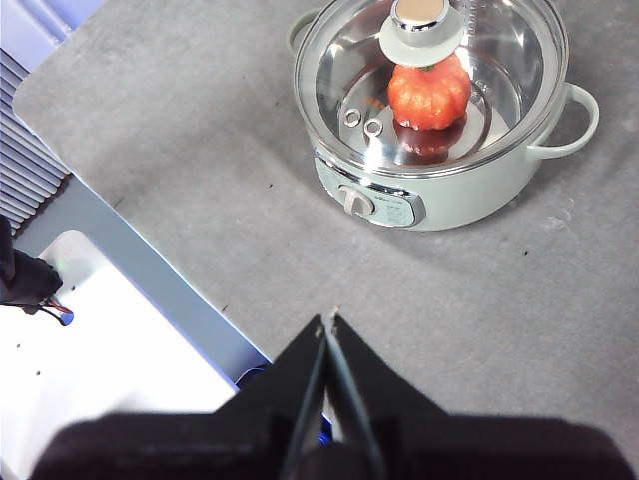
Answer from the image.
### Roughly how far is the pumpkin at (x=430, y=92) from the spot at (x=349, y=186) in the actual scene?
12.0 centimetres

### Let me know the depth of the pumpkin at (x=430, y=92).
43.2 centimetres

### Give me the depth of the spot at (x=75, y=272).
56.6 centimetres

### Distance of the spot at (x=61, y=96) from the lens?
69.1 centimetres

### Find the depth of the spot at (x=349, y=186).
42.1 centimetres

